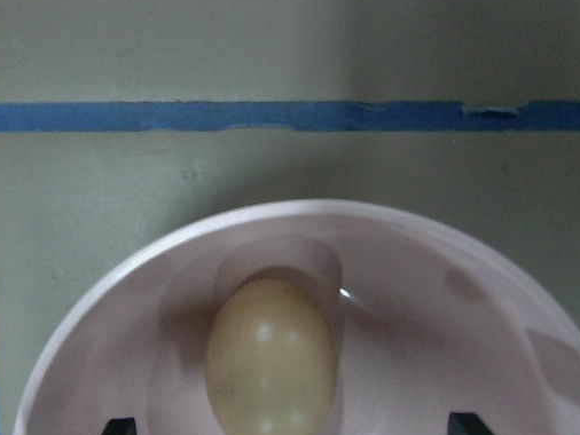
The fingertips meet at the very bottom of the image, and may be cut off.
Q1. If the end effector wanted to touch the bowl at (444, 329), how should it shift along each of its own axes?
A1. right by 5 cm, then up by 3 cm, then forward by 1 cm

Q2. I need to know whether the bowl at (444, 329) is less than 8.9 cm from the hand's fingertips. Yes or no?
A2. yes

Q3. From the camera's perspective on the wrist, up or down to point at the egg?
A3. up

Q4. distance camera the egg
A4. 15 cm

